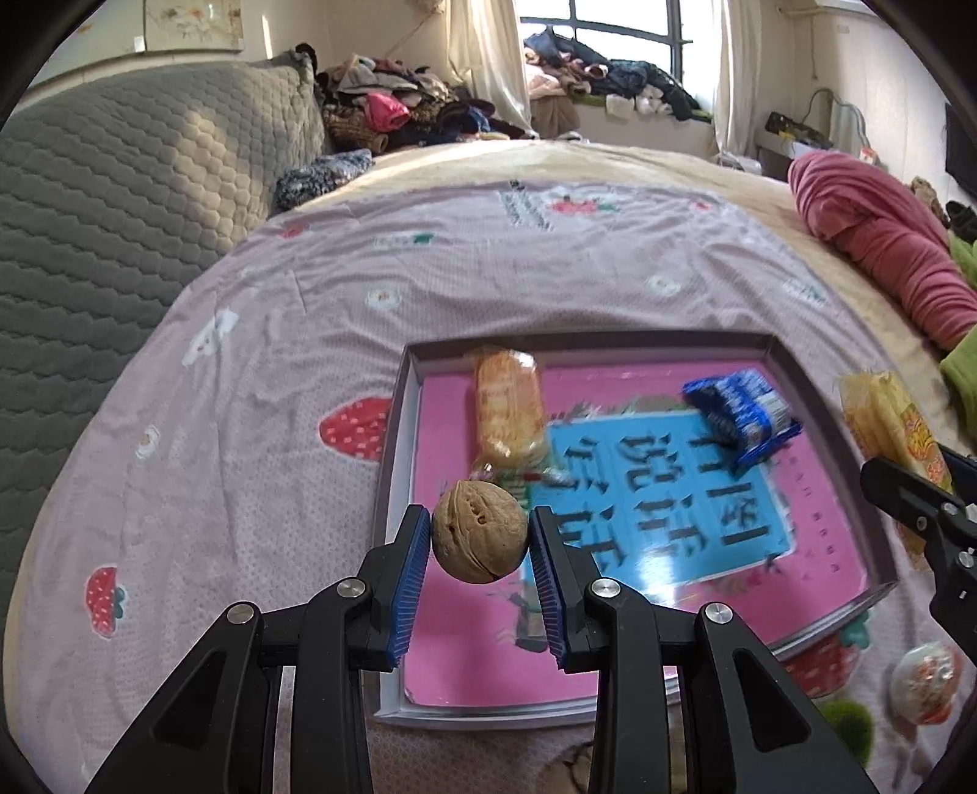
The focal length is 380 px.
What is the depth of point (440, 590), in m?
0.175
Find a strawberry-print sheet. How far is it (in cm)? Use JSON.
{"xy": [221, 478], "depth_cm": 22.3}
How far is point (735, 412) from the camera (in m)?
0.203
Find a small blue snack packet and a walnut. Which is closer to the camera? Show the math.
Small blue snack packet: pixel (748, 415), depth: about 20.0 cm
Walnut: pixel (480, 533), depth: about 11.0 cm
Comparison: 11.0 < 20.0
Closer to the camera: walnut
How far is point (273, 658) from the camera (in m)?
0.061
